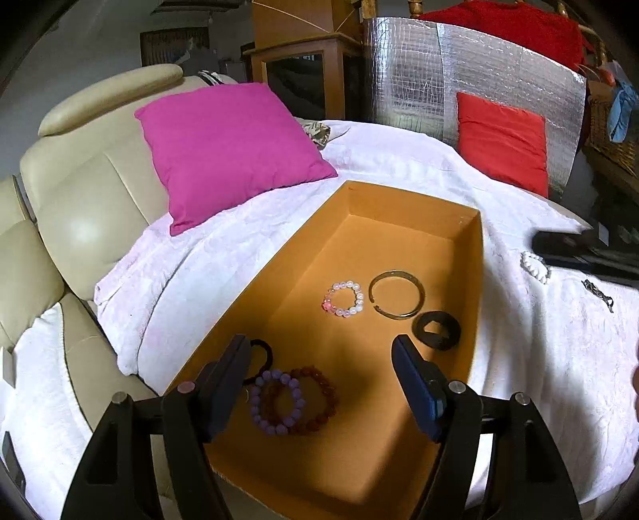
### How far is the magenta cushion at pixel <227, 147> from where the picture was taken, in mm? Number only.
423

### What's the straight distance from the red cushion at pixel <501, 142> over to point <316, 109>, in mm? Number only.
741

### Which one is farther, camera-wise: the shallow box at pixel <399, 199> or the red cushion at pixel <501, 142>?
red cushion

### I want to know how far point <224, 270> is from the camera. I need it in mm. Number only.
328

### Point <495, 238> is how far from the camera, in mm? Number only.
323

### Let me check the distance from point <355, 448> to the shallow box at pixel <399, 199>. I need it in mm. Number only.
306

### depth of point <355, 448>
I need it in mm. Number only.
162

